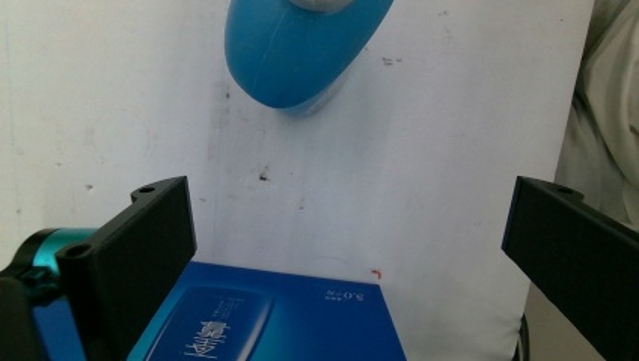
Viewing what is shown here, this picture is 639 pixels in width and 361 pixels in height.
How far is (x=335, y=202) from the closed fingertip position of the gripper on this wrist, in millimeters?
178

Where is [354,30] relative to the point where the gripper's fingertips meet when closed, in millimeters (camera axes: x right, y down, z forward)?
(3, -63, 6)

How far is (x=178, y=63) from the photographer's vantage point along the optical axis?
27.2 cm

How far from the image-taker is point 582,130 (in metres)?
0.395

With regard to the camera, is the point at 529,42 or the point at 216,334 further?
the point at 529,42

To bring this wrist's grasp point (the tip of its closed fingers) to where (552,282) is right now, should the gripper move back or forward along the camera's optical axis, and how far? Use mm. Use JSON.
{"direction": "back", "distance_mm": 33}

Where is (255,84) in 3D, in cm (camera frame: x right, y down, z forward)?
(-2.5, -3.8, 12.9)

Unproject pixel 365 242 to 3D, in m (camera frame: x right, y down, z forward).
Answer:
(0.042, 0.057, 0.298)

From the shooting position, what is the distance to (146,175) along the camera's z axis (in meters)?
0.286

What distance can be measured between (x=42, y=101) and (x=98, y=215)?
0.107m

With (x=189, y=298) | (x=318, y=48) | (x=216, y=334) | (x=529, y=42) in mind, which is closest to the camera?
(x=318, y=48)

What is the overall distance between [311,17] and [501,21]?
0.233 metres

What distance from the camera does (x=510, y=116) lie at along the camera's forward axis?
282 mm

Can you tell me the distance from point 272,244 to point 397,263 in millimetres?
116

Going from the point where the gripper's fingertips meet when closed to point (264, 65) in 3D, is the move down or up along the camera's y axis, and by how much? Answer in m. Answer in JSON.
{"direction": "up", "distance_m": 0.051}

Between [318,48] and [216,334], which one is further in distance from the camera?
[216,334]

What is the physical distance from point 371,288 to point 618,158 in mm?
350

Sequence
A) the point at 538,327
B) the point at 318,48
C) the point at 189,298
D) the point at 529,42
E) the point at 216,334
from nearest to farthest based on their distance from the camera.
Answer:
the point at 318,48
the point at 216,334
the point at 189,298
the point at 529,42
the point at 538,327

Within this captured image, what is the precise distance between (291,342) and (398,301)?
0.448 feet

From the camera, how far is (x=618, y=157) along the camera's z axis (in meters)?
0.390

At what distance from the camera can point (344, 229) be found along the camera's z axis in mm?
295

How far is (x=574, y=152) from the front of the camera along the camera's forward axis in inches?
15.68

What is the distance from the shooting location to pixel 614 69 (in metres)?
0.378

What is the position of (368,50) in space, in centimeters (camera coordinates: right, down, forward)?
(4.1, -10.9, 27.2)

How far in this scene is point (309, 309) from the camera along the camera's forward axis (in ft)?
0.806

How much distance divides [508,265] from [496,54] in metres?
0.190
